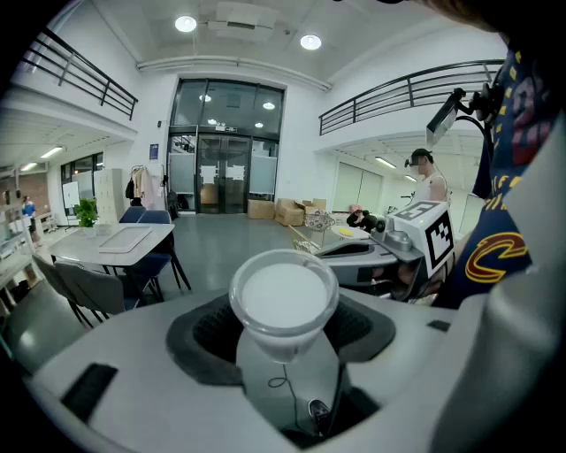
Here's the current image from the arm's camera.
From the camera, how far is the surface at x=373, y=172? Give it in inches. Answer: Around 224.7 inches.
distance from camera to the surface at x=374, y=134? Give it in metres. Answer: It's roughly 2.176 metres from the lens.
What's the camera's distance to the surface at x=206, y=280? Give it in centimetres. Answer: It's 144.7 centimetres away.
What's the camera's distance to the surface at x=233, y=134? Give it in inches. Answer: 139.5 inches from the camera.
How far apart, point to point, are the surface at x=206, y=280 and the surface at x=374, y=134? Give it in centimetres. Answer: Roughly 393.1 centimetres.
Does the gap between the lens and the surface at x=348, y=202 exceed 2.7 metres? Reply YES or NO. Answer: YES
